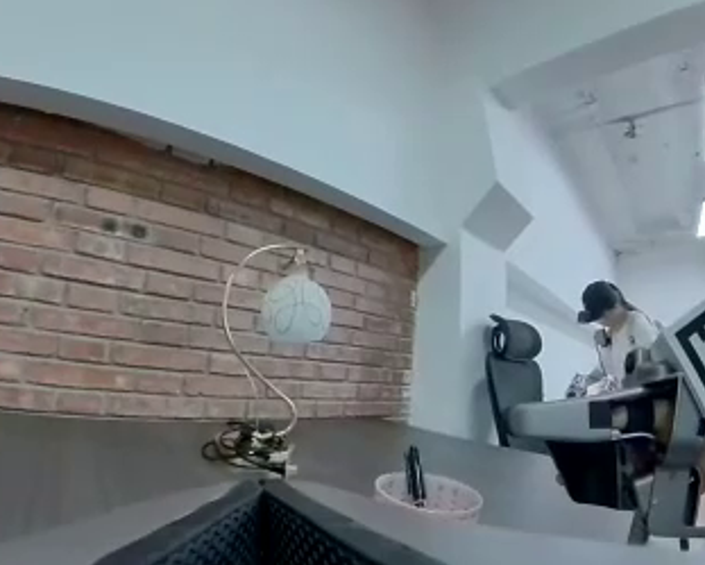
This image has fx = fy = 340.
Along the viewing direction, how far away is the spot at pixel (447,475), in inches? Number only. 23.4
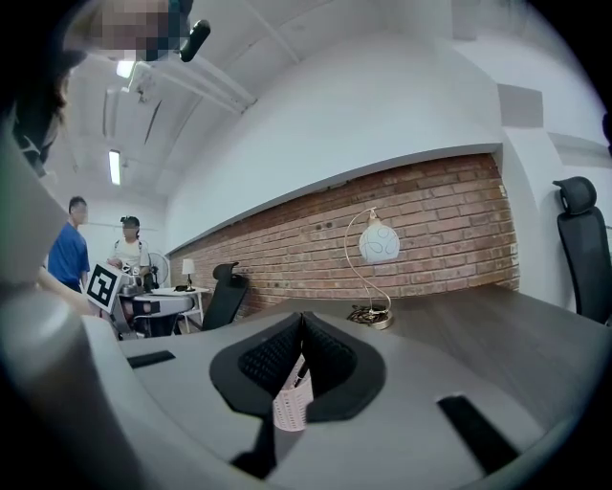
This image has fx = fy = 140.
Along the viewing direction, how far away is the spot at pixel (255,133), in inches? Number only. 44.0
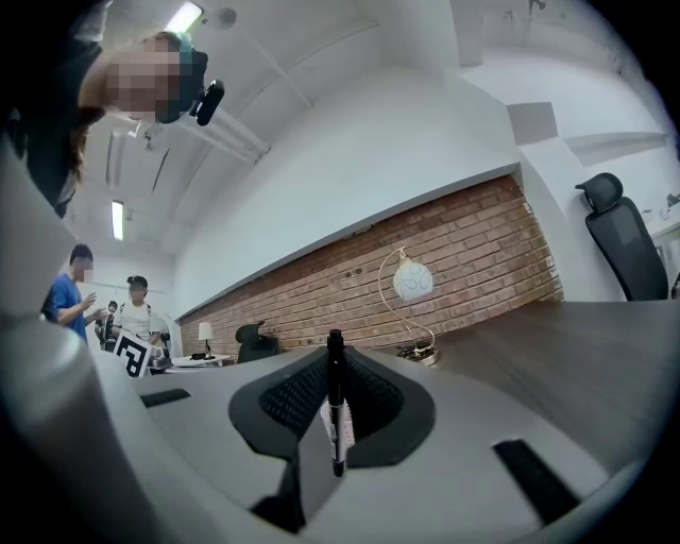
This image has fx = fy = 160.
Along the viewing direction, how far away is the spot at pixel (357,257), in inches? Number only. 37.4
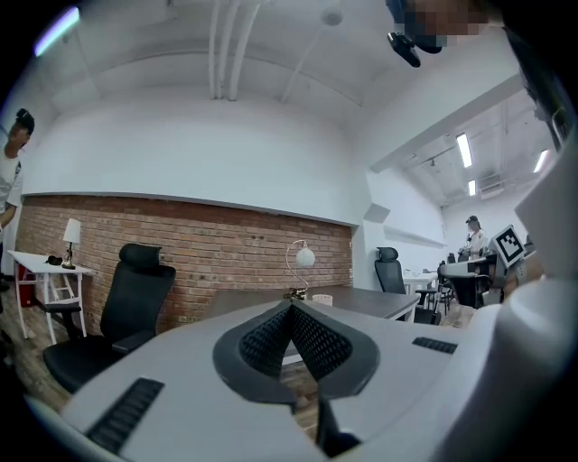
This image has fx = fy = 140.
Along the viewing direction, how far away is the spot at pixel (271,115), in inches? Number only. 53.7
